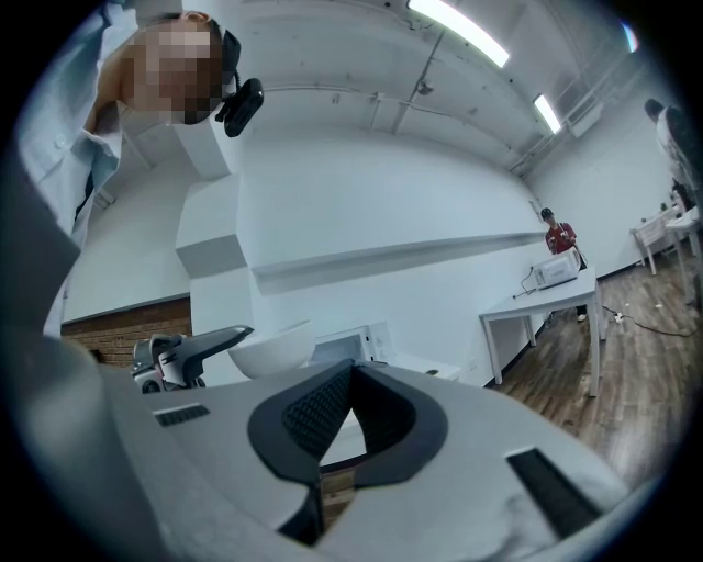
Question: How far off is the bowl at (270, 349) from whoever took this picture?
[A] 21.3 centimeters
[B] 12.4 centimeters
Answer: B

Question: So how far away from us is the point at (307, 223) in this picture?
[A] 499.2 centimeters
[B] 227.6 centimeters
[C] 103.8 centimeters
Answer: C

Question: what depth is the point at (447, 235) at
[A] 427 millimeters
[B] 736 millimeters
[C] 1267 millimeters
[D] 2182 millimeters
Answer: C

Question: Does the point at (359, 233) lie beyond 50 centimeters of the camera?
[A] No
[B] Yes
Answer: B

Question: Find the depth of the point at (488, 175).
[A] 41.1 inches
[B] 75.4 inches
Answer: B

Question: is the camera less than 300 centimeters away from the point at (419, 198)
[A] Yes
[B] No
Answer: A

